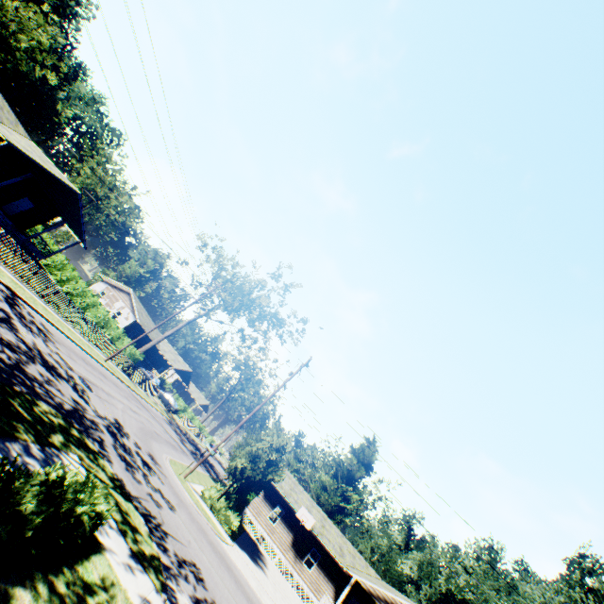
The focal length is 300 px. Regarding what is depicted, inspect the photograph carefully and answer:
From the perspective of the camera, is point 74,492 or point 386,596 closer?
point 74,492

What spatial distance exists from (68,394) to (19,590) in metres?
8.95

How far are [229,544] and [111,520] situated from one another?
43.1ft

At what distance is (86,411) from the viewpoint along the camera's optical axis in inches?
473

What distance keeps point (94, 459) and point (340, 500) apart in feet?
135

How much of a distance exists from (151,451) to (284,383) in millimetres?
9621

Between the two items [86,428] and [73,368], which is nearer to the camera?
[86,428]

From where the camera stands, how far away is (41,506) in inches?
178

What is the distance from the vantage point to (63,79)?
5916 cm

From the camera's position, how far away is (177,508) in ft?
45.1

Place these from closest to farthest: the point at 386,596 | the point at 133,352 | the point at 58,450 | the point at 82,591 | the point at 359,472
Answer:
the point at 82,591
the point at 58,450
the point at 386,596
the point at 133,352
the point at 359,472

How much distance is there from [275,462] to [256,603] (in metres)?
9.45

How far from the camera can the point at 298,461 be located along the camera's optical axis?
70.5m

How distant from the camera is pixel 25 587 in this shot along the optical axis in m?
4.28

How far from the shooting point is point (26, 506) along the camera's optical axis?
4.39m

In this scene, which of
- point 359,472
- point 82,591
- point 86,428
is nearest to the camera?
point 82,591

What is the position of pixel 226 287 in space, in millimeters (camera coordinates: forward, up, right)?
(43656, 2115, -10846)

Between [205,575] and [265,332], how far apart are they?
99.2 ft

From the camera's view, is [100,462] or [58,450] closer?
[58,450]

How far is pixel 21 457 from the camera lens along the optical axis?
6.11 metres

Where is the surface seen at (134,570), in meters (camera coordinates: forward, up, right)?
(6.82, -6.06, -3.78)

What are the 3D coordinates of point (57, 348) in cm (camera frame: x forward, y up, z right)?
(1484, -229, -1203)

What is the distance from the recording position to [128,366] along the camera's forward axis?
1225 inches
